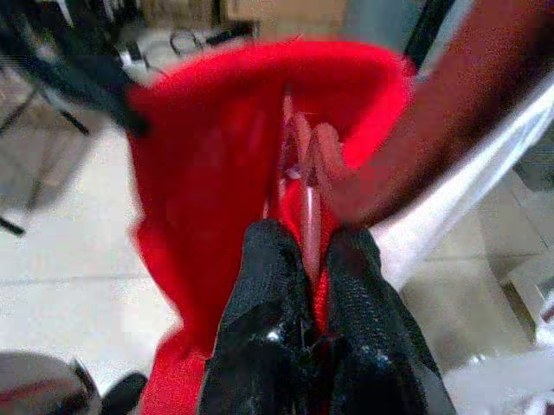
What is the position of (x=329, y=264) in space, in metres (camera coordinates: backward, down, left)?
(-0.072, 0.013, -0.011)

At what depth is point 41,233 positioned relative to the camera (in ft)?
2.953

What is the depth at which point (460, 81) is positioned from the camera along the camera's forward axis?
0.057 m

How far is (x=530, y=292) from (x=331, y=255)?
1.104 metres

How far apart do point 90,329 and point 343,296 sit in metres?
0.878

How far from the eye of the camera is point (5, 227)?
911 mm

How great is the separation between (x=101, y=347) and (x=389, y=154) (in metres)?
0.866

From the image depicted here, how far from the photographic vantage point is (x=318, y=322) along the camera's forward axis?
0.065m

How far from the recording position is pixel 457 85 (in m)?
0.057

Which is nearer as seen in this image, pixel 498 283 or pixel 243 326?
pixel 243 326

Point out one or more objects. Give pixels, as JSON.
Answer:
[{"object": "red hanger", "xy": [305, 164]}]

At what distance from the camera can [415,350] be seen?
0.060 m

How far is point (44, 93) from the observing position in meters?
0.153

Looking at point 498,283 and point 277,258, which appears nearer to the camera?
point 277,258

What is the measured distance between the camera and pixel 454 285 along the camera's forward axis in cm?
94.9

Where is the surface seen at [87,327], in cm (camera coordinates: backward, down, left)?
(-78.2, 28.1, 42.8)

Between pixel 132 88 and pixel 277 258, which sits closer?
pixel 277 258

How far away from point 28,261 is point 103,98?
90.4 cm
